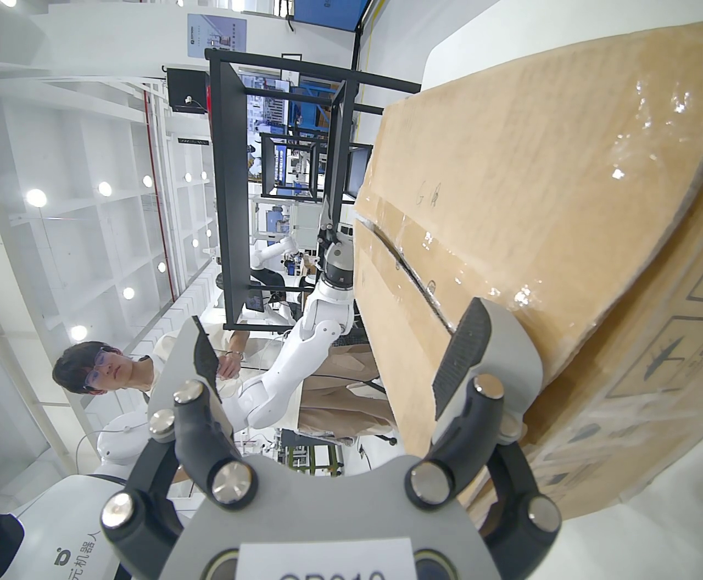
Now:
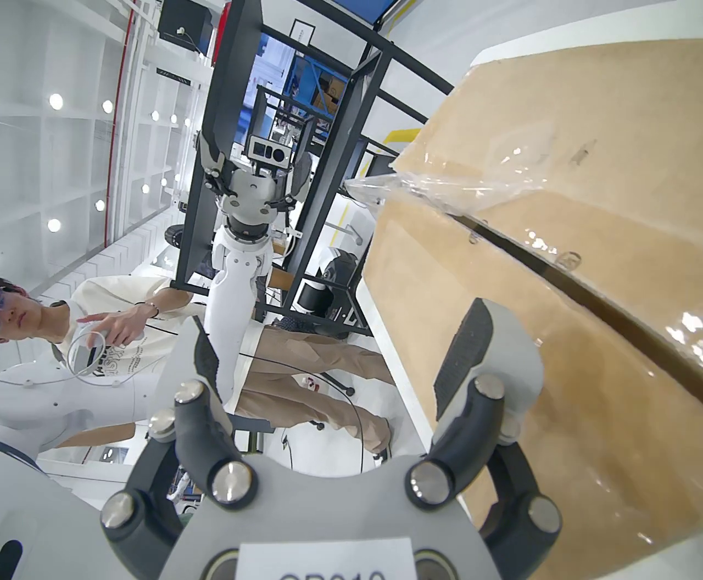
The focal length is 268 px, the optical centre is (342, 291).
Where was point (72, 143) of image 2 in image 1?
[127, 219]
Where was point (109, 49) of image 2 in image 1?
[135, 131]
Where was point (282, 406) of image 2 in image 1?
[340, 417]
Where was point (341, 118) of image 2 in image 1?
[334, 143]
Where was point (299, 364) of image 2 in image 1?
[349, 375]
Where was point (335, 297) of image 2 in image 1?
hidden
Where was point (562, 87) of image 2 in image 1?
[427, 132]
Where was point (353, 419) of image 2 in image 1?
hidden
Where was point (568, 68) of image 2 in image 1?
[429, 113]
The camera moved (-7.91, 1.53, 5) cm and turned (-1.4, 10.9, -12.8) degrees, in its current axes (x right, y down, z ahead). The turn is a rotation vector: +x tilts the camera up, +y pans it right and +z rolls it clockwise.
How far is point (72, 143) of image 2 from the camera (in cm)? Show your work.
Match in image 1: (127, 219)
Lens distortion: too large to triangulate
Depth ~ 359.2 cm
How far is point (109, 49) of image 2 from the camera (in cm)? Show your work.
Match in image 1: (135, 131)
Lens distortion: too large to triangulate
Depth ~ 353.1 cm
